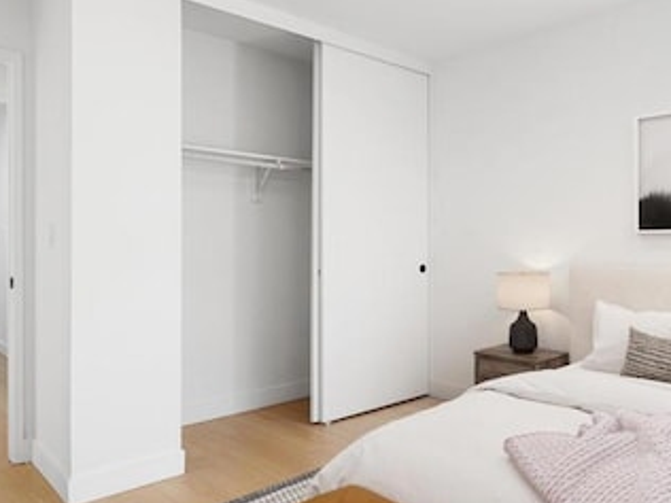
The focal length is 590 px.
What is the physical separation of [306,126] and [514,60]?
169cm

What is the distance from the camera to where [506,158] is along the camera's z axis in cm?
400

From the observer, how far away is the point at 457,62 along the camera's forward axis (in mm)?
4386

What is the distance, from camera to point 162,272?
10.8ft

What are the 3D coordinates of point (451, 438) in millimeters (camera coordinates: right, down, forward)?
(411, 654, 2011)

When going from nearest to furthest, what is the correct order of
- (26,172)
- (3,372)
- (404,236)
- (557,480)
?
(557,480) → (26,172) → (404,236) → (3,372)

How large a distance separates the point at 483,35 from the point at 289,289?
2.35 metres

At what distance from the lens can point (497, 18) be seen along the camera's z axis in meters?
3.63

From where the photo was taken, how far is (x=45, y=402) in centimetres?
336

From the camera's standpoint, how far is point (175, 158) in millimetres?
3312

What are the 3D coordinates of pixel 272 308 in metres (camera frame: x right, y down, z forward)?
(-0.43, 0.44, 4.63)

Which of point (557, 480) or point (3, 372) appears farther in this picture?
point (3, 372)

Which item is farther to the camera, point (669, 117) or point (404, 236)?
point (404, 236)

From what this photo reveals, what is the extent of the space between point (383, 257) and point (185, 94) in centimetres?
170

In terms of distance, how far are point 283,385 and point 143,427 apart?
158 centimetres

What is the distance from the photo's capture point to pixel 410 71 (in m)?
4.49

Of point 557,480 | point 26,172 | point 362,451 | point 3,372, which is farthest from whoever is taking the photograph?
point 3,372

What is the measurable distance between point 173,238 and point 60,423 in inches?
40.2

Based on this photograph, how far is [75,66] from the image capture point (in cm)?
301

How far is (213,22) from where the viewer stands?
395 centimetres

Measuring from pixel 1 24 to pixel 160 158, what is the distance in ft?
3.91

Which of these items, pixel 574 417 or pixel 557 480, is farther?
pixel 574 417

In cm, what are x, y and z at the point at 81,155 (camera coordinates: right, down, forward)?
(-113, -44, 302)
